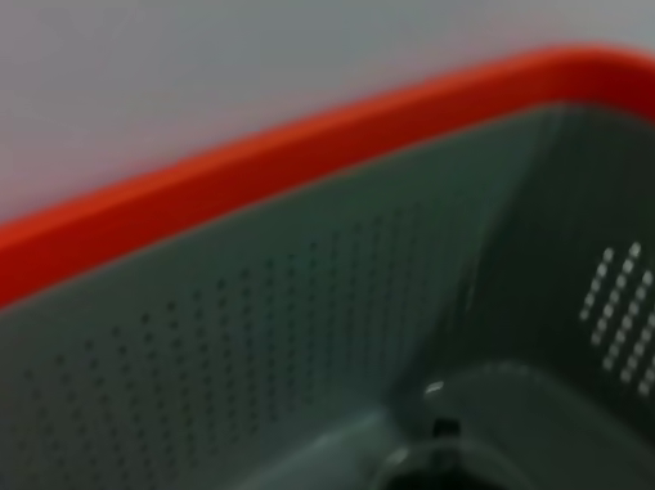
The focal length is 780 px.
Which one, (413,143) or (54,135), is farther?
(413,143)

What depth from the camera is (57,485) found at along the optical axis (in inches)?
11.99

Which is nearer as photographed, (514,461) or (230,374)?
(230,374)

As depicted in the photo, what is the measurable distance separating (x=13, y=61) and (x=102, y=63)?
0.94 inches

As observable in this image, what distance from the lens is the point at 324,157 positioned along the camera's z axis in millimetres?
279

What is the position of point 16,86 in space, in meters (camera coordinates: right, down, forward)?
(-0.083, -0.043, 0.212)

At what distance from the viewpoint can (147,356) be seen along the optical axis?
11.29 inches

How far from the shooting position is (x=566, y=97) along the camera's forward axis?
32.8 centimetres

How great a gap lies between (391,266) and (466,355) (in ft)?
0.347

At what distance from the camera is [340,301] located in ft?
1.104

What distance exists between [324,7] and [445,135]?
0.080 m

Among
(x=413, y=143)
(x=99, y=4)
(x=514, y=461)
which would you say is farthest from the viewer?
(x=514, y=461)

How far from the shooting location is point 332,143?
0.278 metres

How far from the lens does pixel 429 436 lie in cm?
40.6

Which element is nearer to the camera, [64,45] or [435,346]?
[64,45]

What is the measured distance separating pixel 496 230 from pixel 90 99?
205 millimetres

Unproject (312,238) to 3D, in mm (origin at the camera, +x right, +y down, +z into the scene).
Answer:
(-6, -2, 299)

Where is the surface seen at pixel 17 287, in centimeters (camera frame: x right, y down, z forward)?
(-9.3, 1.3, 23.8)

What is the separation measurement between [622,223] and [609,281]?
0.032m

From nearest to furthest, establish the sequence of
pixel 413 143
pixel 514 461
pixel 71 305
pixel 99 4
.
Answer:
pixel 99 4
pixel 71 305
pixel 413 143
pixel 514 461

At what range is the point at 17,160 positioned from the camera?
0.744 ft

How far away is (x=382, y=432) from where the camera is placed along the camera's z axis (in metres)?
0.411

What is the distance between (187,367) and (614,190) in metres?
0.197
